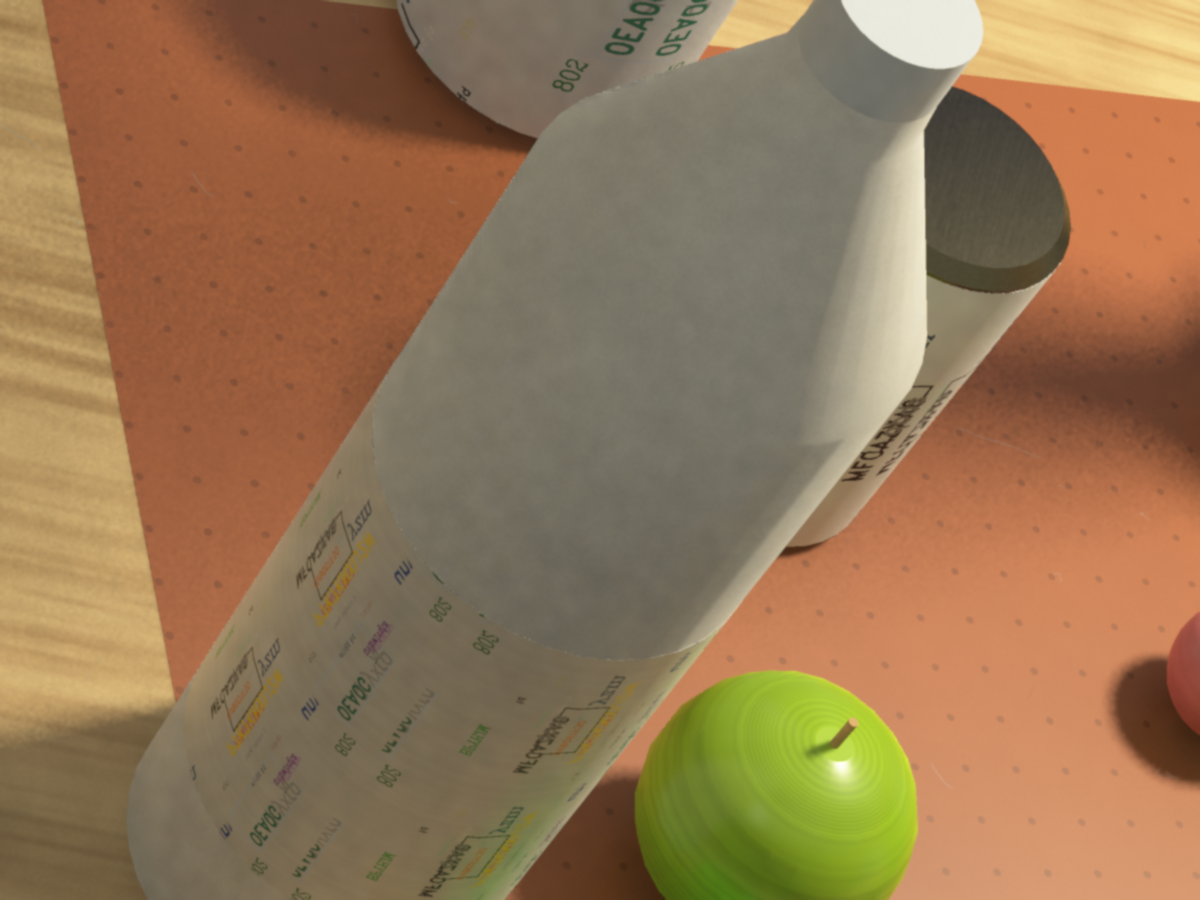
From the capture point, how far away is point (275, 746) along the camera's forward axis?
924mm

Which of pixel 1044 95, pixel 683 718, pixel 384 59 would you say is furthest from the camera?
pixel 1044 95

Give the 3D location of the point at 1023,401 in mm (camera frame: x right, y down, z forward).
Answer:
(118, -14, 1197)

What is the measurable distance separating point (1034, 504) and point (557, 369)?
380mm

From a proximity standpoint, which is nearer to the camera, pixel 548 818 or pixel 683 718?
pixel 548 818

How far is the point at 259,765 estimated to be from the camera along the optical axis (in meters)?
0.93

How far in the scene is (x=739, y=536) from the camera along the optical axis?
0.84 m

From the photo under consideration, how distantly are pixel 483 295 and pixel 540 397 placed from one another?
2.6 centimetres

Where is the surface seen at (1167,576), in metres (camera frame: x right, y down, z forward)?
(0.156, 0.035, 1.180)

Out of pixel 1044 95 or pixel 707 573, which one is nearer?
pixel 707 573

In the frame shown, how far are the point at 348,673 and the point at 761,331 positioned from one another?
142 mm

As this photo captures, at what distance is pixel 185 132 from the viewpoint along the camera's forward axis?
1124 mm

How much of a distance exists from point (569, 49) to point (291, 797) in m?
0.29

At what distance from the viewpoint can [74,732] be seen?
999mm

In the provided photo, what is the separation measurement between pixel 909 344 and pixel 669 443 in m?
0.05

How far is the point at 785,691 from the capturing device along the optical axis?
1.02 m

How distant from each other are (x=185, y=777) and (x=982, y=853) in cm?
23.5

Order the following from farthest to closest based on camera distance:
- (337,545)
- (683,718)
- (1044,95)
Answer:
(1044,95) > (683,718) > (337,545)

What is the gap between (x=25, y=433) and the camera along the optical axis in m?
1.04

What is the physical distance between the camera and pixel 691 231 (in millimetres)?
800

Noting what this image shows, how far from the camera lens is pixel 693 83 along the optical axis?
2.661ft

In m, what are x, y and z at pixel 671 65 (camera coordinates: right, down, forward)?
(0.019, -0.104, 1.158)

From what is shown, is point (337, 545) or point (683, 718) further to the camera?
point (683, 718)
